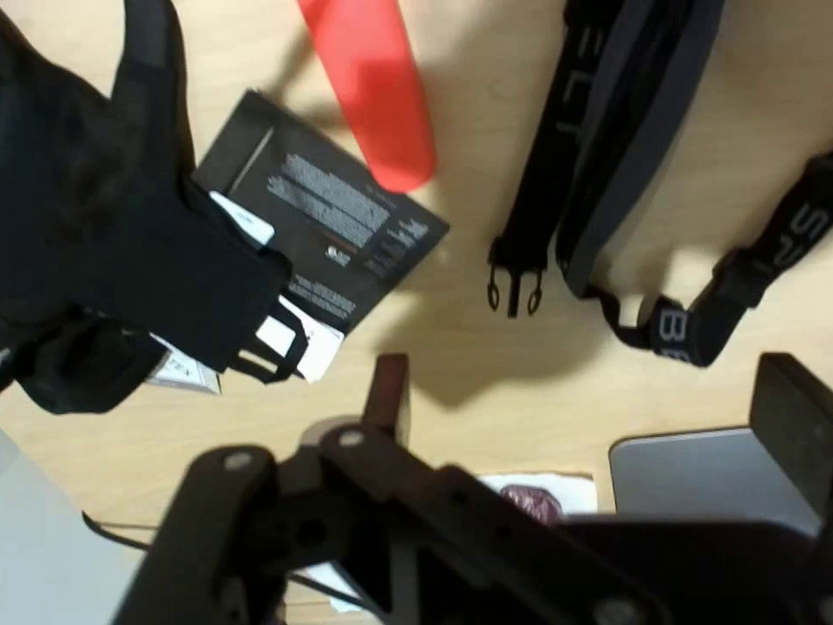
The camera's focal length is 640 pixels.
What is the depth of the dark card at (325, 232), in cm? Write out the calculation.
Physical span ≈ 12.6 cm
Opposite edges: (209, 148), (397, 284)
Apparent span = √((397 - 209)² + (284 - 148)²) = 232 px
Depth = focal length · physical span / apparent span = 640 · 12.6 / 232 = 34.8 cm
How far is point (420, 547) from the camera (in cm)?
9.2
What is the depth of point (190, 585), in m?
0.081
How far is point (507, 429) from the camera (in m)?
0.461
